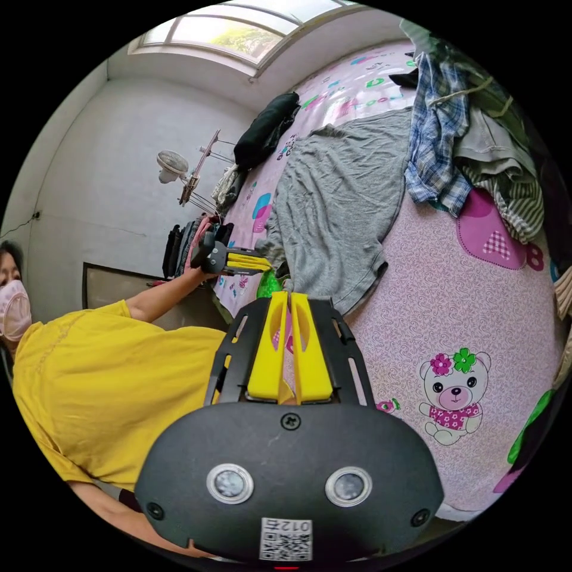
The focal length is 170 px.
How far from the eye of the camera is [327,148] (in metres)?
0.413

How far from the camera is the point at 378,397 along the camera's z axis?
0.213 meters

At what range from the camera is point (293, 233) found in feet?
1.453

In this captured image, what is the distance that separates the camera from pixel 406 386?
18.6 centimetres

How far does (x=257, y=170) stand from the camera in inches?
34.74

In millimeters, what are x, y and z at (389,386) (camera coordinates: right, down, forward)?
(162, 147, 205)

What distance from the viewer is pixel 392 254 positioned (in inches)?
9.73

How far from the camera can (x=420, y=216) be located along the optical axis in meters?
0.210

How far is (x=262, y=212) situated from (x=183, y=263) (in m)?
0.549

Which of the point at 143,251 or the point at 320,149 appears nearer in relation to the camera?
the point at 320,149

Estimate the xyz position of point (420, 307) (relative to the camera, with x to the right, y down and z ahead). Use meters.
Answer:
(0.201, 0.024, 0.200)

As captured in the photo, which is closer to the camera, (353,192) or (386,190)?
(386,190)

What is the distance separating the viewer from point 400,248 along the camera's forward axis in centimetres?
23.7

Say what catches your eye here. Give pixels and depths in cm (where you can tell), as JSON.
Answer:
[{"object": "plaid shirt", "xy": [435, 137]}, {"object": "fan", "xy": [170, 164], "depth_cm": 69.3}, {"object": "towel", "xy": [339, 202], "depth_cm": 34.5}]

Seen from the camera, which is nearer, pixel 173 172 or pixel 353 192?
pixel 353 192

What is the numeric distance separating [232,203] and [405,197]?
118.2 cm

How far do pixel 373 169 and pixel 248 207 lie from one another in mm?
698

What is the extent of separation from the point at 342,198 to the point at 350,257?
154 millimetres
